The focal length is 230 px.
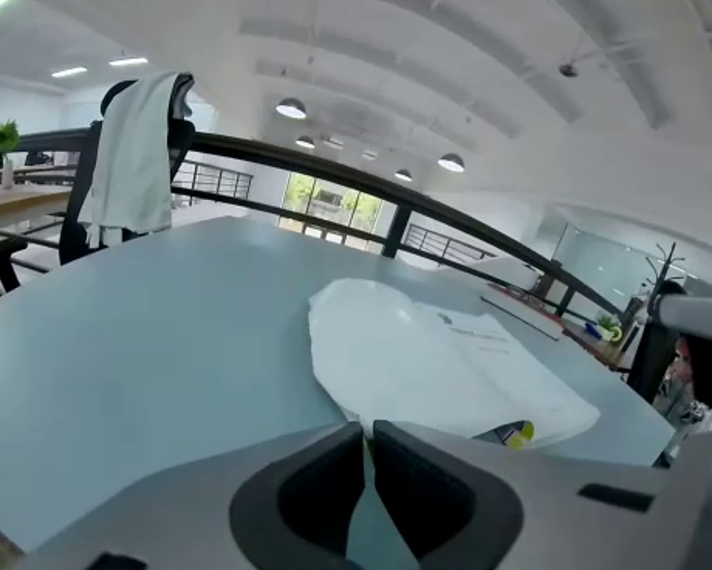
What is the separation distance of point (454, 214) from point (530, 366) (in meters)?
0.798

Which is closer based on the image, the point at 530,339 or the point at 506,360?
the point at 506,360

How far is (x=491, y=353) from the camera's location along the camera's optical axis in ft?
1.011

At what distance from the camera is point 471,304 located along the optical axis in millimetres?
581

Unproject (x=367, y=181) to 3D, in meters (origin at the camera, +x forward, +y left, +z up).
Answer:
(0.867, -0.041, 0.395)

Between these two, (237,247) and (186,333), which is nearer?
(186,333)

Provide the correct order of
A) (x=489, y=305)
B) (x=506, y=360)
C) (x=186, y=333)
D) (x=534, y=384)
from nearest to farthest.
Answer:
1. (x=186, y=333)
2. (x=534, y=384)
3. (x=506, y=360)
4. (x=489, y=305)

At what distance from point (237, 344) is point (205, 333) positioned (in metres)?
0.032

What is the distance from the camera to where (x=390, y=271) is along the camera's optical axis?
63.1 cm

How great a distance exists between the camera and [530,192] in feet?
12.529

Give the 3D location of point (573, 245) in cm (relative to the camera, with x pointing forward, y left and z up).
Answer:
(392.7, -470.9, 101.1)

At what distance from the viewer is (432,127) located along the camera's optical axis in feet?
16.222

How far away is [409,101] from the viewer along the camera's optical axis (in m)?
4.377

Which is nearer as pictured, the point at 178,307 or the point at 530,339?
the point at 178,307

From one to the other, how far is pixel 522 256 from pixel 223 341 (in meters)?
1.355

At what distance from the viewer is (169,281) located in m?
0.243

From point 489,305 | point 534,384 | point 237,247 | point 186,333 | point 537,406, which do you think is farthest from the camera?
point 489,305

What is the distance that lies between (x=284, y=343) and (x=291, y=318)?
4.8 cm

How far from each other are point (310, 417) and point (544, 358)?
49.0 cm

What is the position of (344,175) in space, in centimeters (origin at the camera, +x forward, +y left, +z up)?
(85.1, 4.6, 41.2)

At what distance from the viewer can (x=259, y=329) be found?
219 mm

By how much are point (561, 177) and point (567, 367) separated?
485.7cm

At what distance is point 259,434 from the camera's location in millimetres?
122
